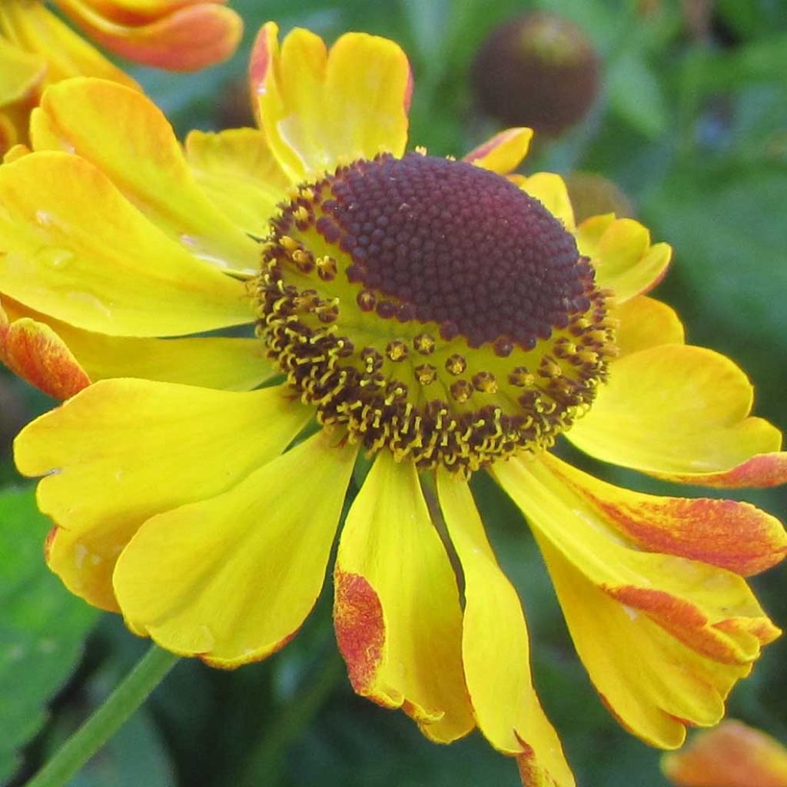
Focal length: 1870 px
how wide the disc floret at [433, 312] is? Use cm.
2.1 centimeters.

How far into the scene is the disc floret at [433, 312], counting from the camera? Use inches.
4.3 inches.

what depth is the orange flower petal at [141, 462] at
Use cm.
10.3 centimeters.

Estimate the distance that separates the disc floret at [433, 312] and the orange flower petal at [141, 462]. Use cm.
2.0 centimeters.

